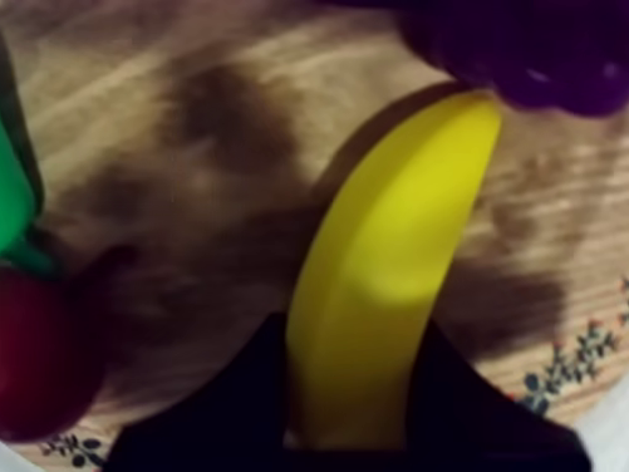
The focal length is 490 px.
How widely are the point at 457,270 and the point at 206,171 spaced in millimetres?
72

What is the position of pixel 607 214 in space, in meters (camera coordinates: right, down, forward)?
(0.083, -0.006, 0.121)

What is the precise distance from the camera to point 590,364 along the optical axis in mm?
134

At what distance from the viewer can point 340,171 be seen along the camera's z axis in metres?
0.120

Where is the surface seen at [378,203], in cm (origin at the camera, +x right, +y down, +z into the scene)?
(1.3, -0.7, 9.9)

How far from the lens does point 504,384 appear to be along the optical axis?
0.450ft

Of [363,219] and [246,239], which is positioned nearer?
[363,219]

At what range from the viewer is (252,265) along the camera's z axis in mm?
128

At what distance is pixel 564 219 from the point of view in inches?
4.84

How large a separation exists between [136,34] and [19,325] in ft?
0.241

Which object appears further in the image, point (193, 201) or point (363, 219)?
point (193, 201)

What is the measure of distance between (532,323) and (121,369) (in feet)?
0.409

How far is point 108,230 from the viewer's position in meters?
0.124

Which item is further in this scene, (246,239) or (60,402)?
(246,239)

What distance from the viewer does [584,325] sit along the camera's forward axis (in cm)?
13.1

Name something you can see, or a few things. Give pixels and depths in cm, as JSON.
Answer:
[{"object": "grapes", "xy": [583, 50], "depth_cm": 7.3}]

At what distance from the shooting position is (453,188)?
100 millimetres

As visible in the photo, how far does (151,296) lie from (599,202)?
0.128 metres
